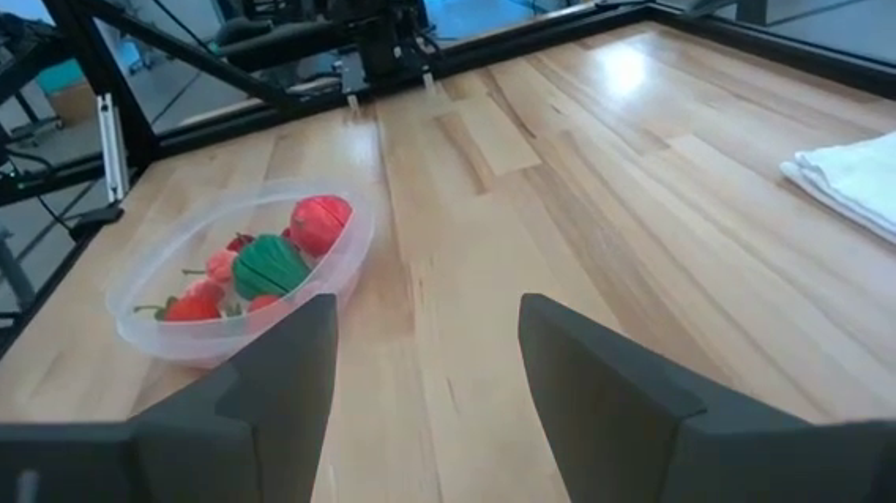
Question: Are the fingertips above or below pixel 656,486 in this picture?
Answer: above

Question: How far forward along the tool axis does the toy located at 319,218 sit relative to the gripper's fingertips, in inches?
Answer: 9.5

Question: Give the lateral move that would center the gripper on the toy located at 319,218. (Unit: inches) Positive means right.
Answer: -2.3

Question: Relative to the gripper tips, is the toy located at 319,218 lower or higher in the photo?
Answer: higher

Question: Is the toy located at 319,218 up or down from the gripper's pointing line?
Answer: down

